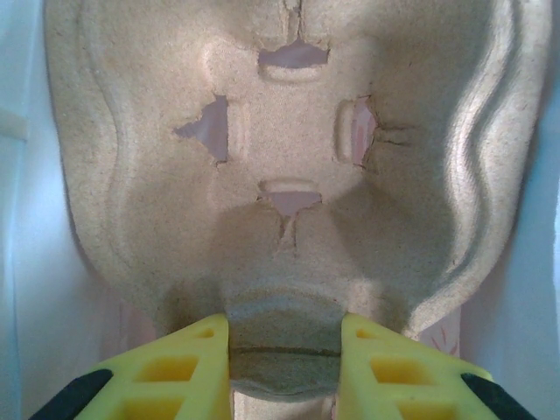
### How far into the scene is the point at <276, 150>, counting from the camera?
103 millimetres

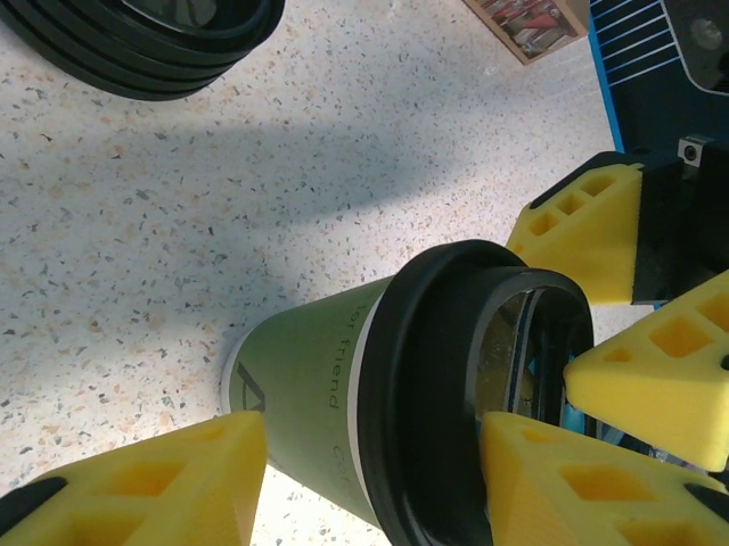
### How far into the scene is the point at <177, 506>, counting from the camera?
58 millimetres

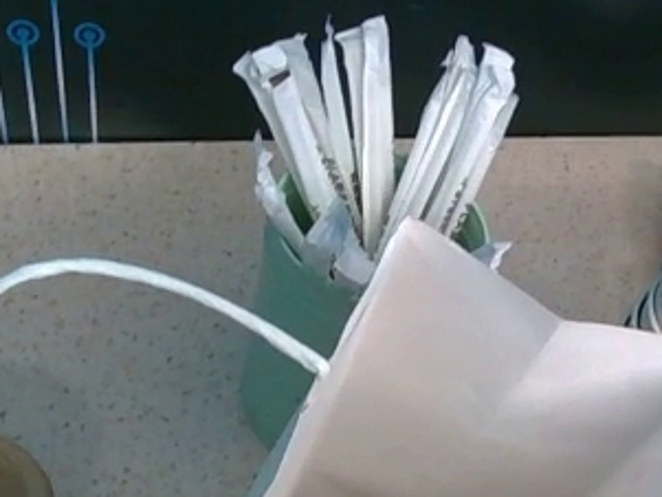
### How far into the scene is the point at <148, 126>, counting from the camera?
629 millimetres

